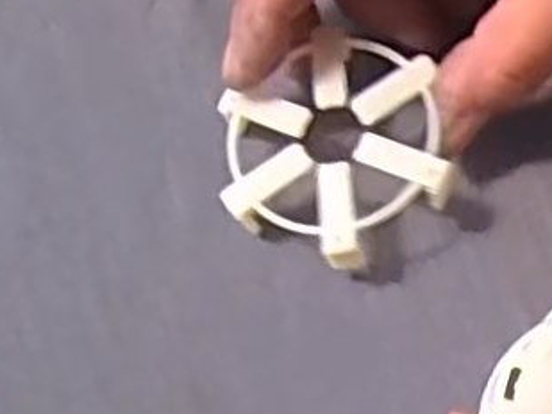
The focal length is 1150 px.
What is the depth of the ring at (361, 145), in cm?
29.9
